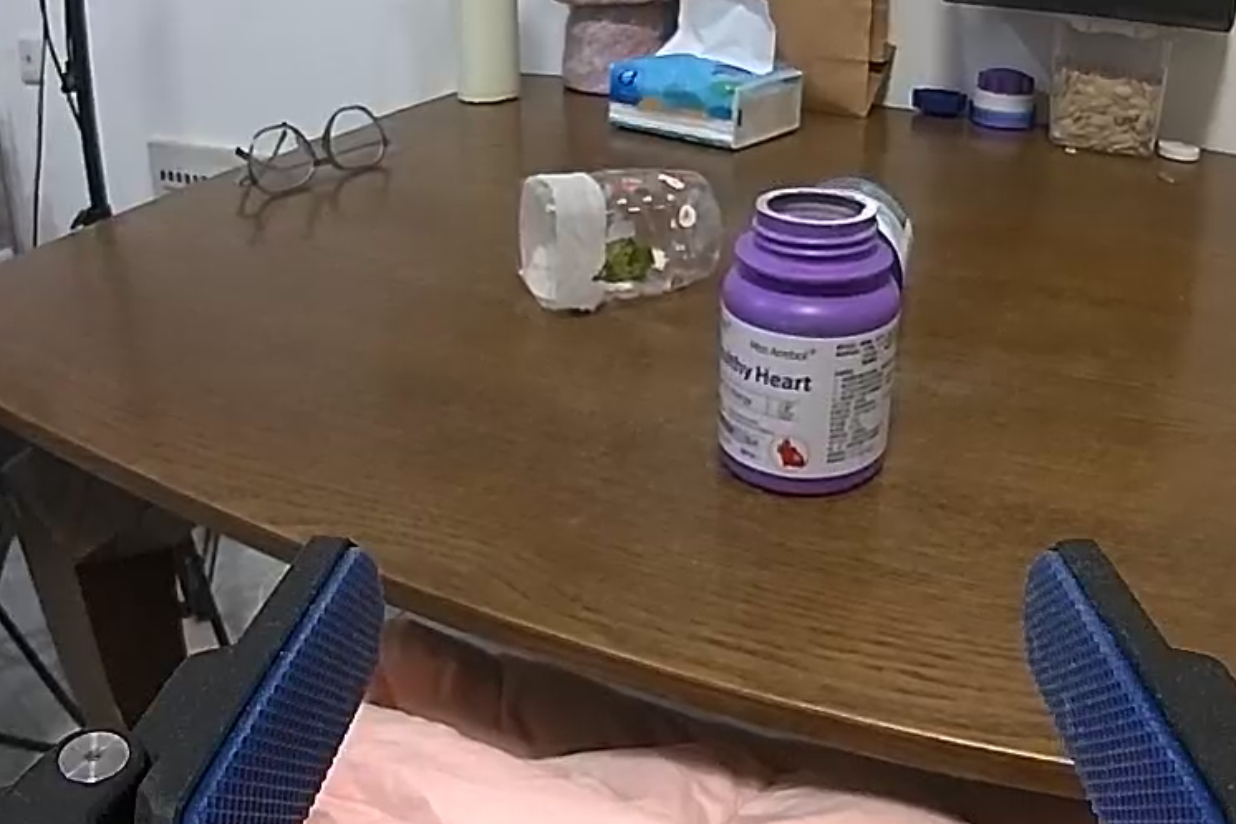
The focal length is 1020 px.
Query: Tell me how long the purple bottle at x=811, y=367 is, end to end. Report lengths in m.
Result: 0.113 m
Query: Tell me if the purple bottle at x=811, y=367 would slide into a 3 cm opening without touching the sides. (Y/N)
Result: N
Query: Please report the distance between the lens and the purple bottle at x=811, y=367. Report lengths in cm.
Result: 34.9 cm
